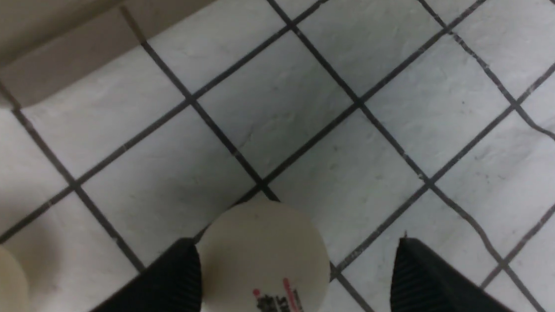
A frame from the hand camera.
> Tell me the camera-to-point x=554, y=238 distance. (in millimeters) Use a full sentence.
The range from the camera to point x=554, y=238 is 168 millimeters.
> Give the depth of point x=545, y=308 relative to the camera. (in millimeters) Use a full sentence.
From the viewpoint of this photo, point x=545, y=308 is 161 millimeters away.
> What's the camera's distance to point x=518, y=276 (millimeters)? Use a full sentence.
Point x=518, y=276 lies at roughly 163 millimeters from the camera.
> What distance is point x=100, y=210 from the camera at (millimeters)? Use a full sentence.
Point x=100, y=210 appears at a camera distance of 152 millimeters.
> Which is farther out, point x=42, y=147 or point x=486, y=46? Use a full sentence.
Of point x=42, y=147 and point x=486, y=46, the more remote from the camera is point x=486, y=46.
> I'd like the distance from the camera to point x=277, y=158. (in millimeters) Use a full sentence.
From the lens, point x=277, y=158 is about 163 millimeters away.
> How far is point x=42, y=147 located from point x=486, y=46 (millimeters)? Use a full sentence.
A straight line from point x=42, y=147 to point x=486, y=46 would be 173 millimeters long.
